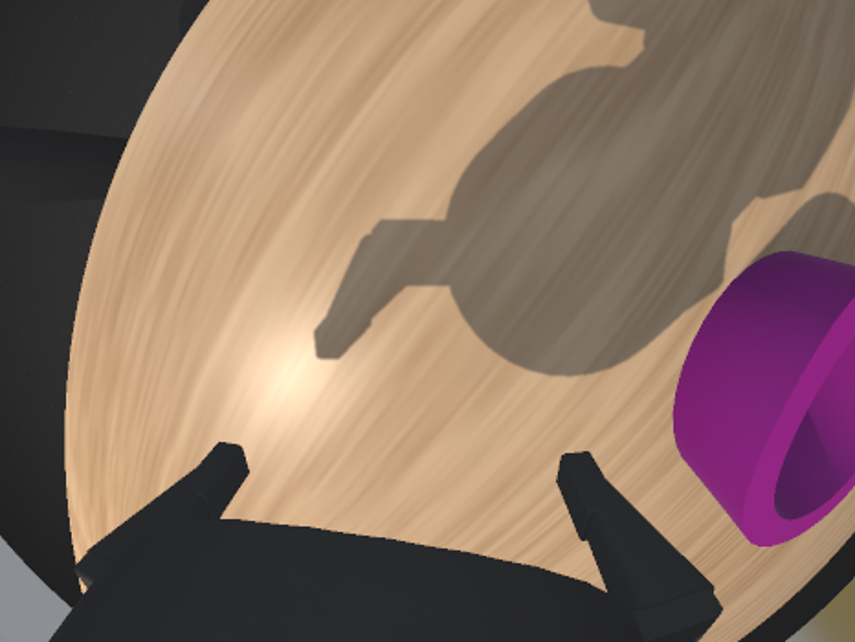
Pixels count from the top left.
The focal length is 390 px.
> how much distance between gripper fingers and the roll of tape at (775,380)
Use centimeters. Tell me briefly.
Around 10.0 cm, I'd say.
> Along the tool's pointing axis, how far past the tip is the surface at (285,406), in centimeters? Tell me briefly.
Looks like 3.7 cm.
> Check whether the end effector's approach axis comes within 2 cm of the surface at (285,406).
No
